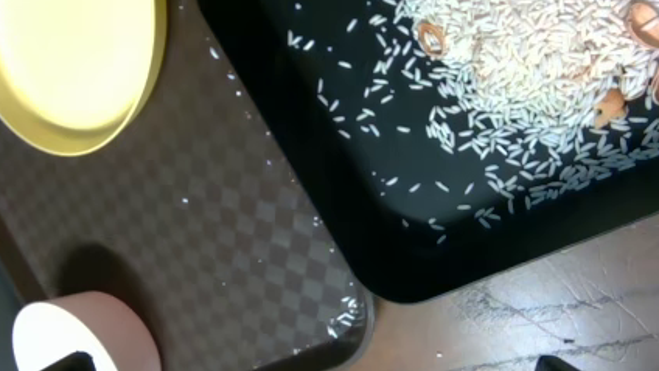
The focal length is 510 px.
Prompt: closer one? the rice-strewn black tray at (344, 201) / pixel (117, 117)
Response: The rice-strewn black tray at (344, 201), by the look of it.

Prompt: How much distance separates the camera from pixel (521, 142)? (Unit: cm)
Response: Roughly 22.3cm.

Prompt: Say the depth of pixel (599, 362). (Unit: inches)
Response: Depth: 9.2in.

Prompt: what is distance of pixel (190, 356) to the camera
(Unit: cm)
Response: Roughly 34.7cm from the viewpoint.

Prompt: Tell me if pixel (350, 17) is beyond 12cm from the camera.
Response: Yes.

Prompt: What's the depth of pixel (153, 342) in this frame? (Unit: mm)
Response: Looks like 356mm.

